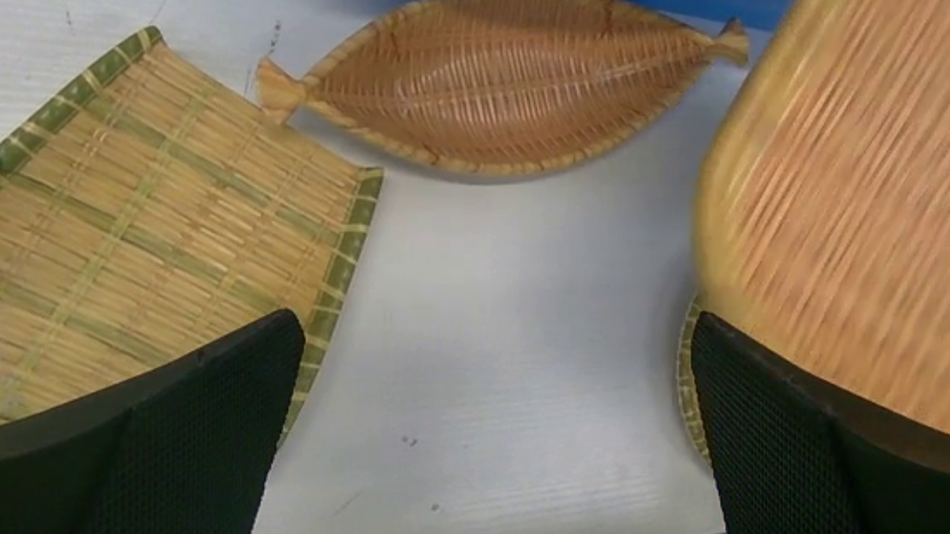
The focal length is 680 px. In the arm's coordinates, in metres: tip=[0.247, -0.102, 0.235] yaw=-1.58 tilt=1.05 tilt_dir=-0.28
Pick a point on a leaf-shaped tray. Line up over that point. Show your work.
Leaf-shaped tray: pixel (503, 76)
Spot straight below the gripper: (334, 320)
Offset right in the image ≈ 0.095 m
Offset up in the image ≈ 0.142 m
Image right, in the arm's axes = (cos(yaw), sin(yaw)) = (cos(-1.58), sin(-1.58)) = (-0.009, -1.000)
Image up, in the arm's axes = (-sin(yaw), cos(yaw)) = (1.000, -0.009)
Move = offset right × image right + offset up × image up = 0.095 × (-0.009, -1.000) + 0.142 × (1.000, -0.009) = (0.141, -0.096) m
Target = tip + move = (0.247, -0.102) + (0.141, -0.096) = (0.388, -0.198) m
Length of the move = √(0.141² + (-0.096)²) = 0.171 m
Already lined up (within 0.02 m)? 0.171 ≥ 0.02, so no
